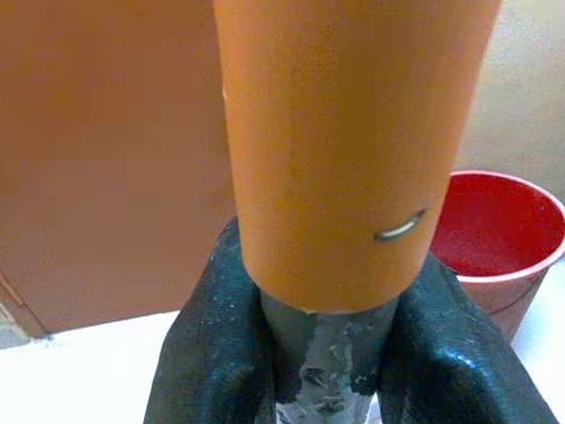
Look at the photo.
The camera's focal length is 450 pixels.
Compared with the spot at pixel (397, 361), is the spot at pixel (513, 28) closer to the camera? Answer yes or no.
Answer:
no
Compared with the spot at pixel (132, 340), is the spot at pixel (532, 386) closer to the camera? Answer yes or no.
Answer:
yes
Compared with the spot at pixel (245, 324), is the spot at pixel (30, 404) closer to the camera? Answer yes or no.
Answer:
no
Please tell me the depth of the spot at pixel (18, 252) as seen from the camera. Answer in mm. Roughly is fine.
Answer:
886 mm
